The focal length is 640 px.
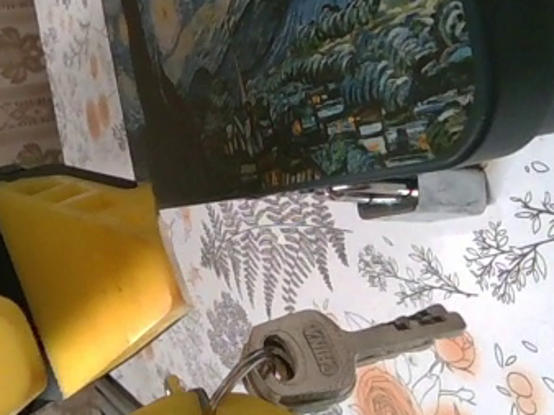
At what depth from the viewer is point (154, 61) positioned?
0.679 feet

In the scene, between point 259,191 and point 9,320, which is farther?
point 259,191

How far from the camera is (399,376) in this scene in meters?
0.261

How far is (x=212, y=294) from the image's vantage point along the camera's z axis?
1.328 ft

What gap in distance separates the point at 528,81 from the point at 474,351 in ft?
0.462

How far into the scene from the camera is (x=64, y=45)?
1.931ft

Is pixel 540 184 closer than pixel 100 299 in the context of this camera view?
No

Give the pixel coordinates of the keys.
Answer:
(336, 355)

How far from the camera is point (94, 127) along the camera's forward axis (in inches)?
22.07

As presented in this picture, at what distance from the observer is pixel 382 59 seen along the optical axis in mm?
117

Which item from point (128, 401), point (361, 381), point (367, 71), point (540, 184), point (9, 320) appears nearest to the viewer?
point (9, 320)

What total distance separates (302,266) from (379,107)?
0.191 meters

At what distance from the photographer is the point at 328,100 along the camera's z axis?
0.132m

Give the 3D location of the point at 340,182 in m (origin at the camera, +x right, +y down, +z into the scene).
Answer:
(0.013, -0.005, 0.135)

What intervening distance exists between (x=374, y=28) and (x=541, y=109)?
0.031 metres

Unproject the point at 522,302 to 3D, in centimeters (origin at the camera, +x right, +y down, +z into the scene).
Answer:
(7.3, 2.8, 20.3)

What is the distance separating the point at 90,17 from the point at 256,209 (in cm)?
27.4

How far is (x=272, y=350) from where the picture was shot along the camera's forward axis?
10.1 centimetres

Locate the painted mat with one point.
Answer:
[294, 2]
